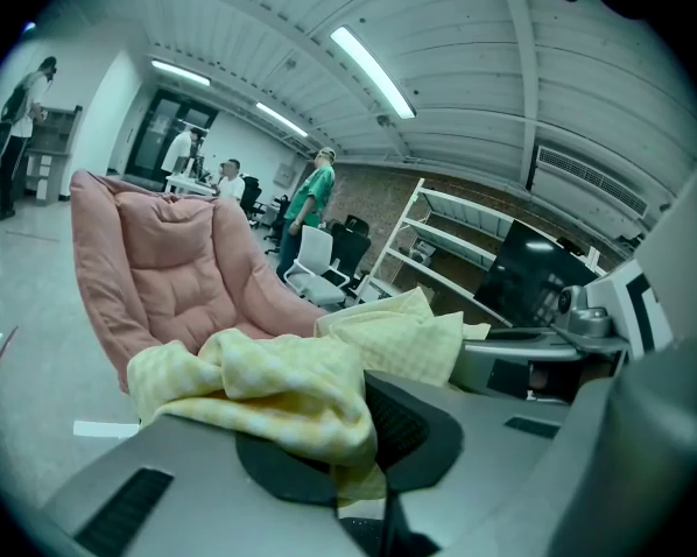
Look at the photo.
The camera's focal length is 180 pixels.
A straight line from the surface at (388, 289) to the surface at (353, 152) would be 12.2 ft long.
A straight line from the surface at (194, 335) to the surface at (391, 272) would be 8.4 ft long.
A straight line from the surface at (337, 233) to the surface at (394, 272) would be 3.8 ft long.
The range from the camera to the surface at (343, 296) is 5.5 ft.
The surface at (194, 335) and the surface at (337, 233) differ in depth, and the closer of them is the surface at (194, 335).
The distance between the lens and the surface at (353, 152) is 12.5 ft.
